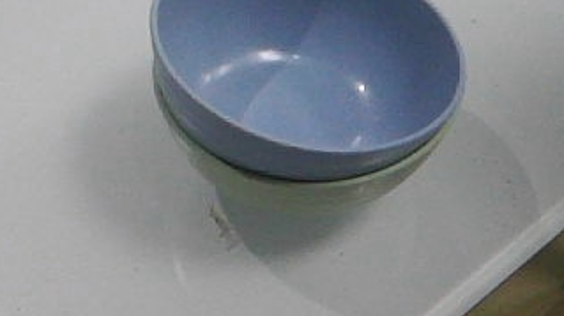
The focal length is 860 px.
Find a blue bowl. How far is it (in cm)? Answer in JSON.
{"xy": [304, 64], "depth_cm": 42.9}
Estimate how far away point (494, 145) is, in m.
0.42
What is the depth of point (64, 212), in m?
0.41
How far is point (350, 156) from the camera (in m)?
0.34
